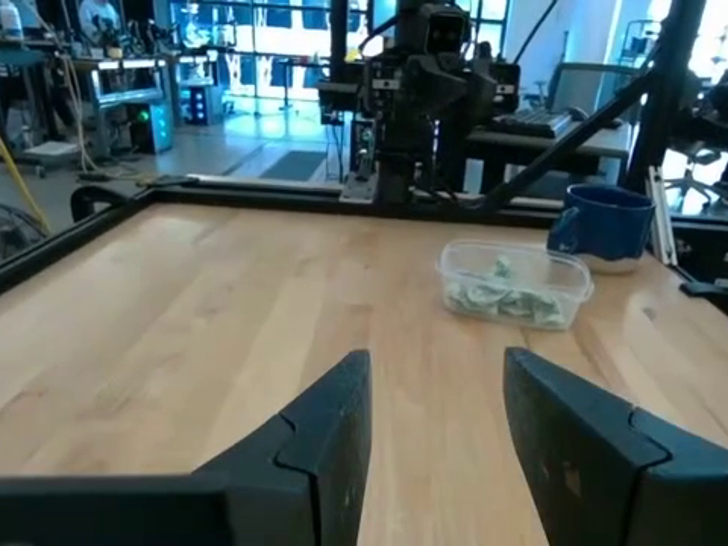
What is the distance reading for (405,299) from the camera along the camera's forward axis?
49.1 cm

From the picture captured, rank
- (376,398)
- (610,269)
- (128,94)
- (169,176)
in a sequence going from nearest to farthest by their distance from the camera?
1. (376,398)
2. (610,269)
3. (169,176)
4. (128,94)

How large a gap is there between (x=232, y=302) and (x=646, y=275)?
470 mm

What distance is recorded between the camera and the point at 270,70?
186.08 inches

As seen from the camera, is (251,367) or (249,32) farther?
(249,32)

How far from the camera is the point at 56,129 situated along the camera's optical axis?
4.426 m

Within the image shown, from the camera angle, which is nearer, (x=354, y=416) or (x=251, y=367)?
(x=354, y=416)

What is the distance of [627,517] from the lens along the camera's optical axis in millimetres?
59

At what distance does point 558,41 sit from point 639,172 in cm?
353.3

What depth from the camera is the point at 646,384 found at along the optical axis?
1.212ft

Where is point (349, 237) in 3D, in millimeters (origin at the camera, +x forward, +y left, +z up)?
(650, 18, 47)

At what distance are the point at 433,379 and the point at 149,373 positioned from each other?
0.211 metres

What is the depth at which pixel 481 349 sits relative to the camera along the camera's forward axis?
41.0 cm

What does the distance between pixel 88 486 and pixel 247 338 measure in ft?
1.283

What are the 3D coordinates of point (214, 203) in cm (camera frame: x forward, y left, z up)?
(75.8, 22.6, 10.4)

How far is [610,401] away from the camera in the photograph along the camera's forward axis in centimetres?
7.5

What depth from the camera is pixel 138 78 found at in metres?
4.550

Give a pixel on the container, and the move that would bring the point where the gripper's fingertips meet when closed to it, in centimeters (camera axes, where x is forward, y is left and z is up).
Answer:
(514, 290), offset (34.2, -12.5, 0.4)
